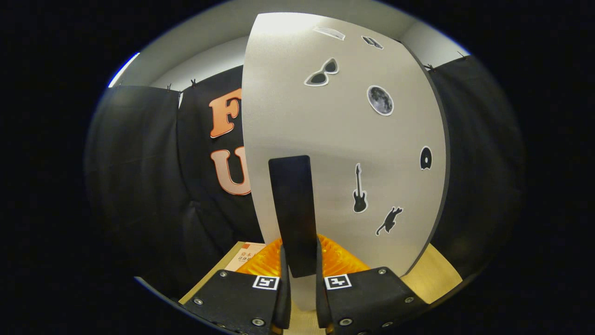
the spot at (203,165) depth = 30 inches.
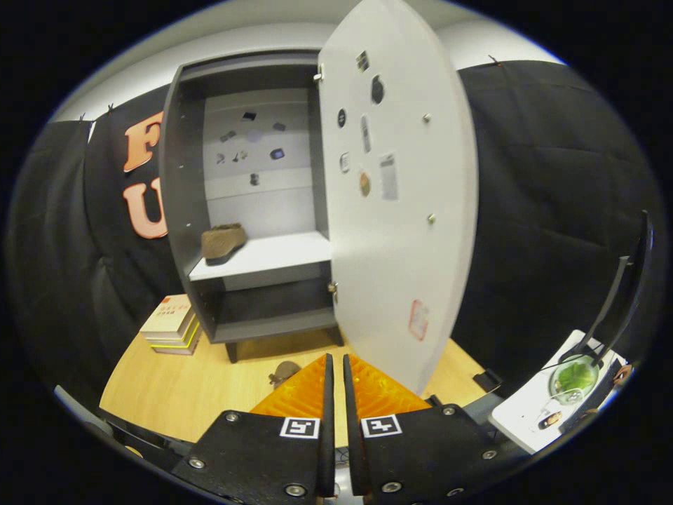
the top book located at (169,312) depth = 22 inches.
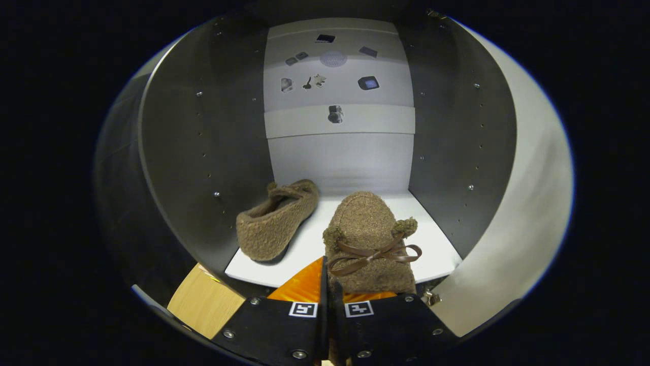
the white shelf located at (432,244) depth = 8 inches.
